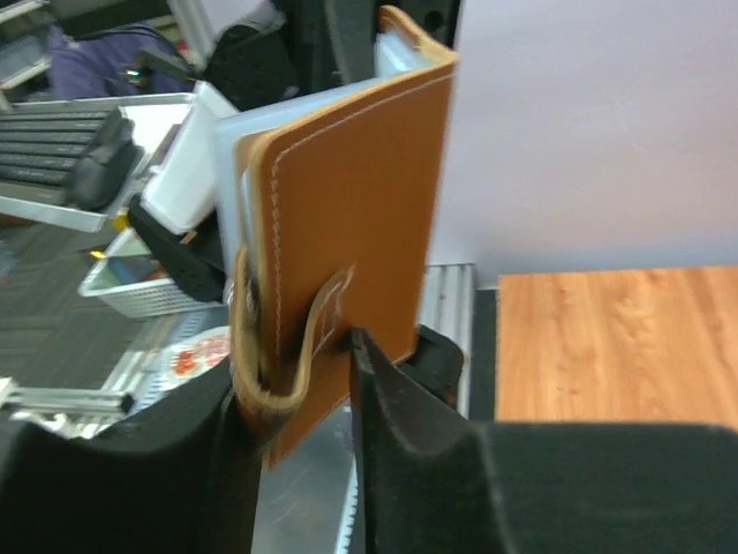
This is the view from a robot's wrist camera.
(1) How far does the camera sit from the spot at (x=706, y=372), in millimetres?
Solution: 587 millimetres.
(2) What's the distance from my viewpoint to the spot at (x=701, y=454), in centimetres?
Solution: 3.4 centimetres.
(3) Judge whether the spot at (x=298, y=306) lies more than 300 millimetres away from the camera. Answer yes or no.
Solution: No.
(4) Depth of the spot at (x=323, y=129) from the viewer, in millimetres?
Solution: 96 millimetres.
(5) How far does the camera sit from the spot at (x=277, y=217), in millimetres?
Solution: 98 millimetres.
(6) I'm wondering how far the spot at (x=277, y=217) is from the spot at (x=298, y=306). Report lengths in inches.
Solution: 1.1 inches.
